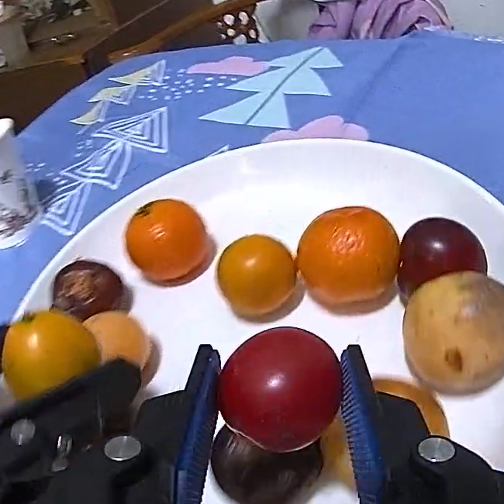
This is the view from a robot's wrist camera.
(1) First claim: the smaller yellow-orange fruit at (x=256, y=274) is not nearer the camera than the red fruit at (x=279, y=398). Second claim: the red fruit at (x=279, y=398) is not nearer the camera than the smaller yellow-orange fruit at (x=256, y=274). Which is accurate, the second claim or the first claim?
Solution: the first claim
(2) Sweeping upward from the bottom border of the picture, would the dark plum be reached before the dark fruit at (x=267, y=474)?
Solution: no
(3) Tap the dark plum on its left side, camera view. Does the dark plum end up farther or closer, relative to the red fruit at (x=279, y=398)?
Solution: farther
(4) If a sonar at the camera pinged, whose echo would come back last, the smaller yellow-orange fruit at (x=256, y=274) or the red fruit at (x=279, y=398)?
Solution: the smaller yellow-orange fruit
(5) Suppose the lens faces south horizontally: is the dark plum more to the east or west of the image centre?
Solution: west
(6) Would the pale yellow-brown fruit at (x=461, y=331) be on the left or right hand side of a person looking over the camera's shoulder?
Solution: right
